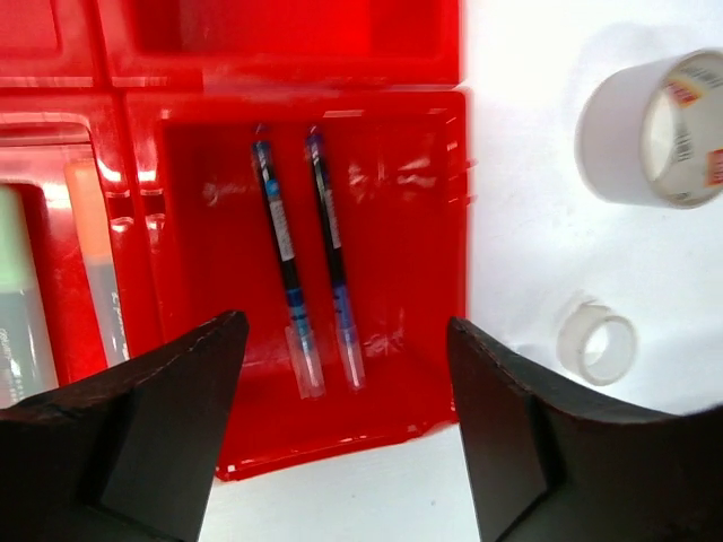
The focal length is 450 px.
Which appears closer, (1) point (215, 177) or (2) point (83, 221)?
(2) point (83, 221)

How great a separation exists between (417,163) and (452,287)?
57mm

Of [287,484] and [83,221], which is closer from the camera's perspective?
[83,221]

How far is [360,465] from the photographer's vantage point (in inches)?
11.05

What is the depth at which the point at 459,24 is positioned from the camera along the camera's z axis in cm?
16.1

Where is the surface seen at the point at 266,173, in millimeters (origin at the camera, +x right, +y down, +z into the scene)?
(-47, -50, 219)

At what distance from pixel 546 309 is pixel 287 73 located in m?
0.228

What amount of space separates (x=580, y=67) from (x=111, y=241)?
26.9 cm

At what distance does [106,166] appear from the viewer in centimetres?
13.9

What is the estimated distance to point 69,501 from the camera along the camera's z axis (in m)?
0.065

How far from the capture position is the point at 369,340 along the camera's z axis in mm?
258

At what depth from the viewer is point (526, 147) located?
10.43 inches

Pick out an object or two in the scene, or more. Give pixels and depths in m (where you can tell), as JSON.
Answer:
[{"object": "orange stick", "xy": [96, 264], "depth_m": 0.199}, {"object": "green stick", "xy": [16, 300], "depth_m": 0.192}, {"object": "ring", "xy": [597, 342]}, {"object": "tray", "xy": [435, 227], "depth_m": 0.190}, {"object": "tape roll", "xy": [662, 130], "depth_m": 0.285}]

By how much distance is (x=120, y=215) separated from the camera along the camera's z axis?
0.143 m

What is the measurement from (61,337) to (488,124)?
25.0 centimetres

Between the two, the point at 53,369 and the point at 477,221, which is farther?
the point at 477,221

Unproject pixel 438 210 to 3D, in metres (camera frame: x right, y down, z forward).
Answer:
(0.032, -0.027, 0.183)

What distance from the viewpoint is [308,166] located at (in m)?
0.227
